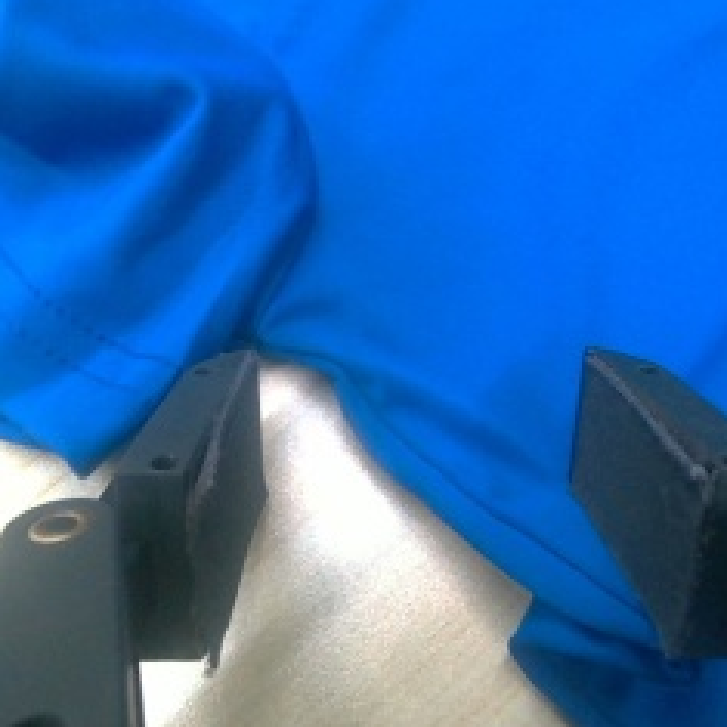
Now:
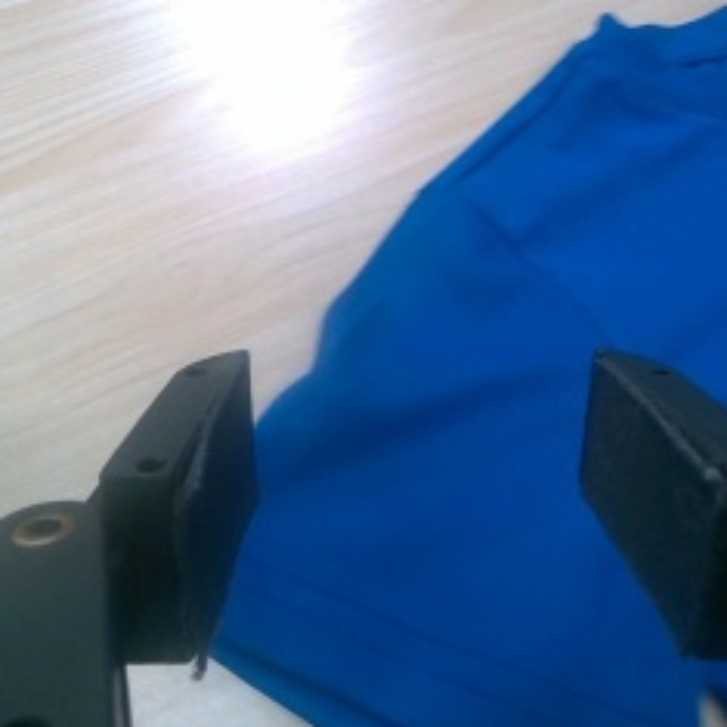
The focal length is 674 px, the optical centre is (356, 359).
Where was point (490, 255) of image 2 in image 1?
out of view
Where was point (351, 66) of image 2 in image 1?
out of view
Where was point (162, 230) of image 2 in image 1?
out of view
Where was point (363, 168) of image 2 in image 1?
out of view
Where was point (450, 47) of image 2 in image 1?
out of view
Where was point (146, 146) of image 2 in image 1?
out of view
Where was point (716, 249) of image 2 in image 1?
out of view
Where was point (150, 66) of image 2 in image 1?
out of view
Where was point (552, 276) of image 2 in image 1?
out of view
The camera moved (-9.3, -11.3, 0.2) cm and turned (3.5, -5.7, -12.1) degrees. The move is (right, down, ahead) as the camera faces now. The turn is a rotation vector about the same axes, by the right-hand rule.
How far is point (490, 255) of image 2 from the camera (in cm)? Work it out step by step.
In image 1: out of view, so can't triangulate
Depth: about 20.0 cm
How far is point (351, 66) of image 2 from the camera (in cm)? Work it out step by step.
In image 1: out of view, so can't triangulate
Depth: about 24.3 cm
